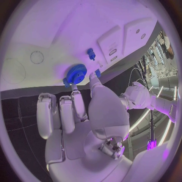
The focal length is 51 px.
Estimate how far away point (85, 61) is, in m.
0.130
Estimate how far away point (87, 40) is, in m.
0.075
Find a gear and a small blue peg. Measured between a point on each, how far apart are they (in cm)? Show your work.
Gear: at (75, 74), depth ~ 12.7 cm
Small blue peg: at (91, 54), depth ~ 9.6 cm
Gap across the image ~ 4.7 cm
Depth gap = 12.7 - 9.6 = 3.1 cm
Straight-line distance = sqrt(gap across the image**2 + depth gap**2) = sqrt(4.7**2 + 3.1**2) = 5.6 cm
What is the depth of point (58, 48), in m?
0.063
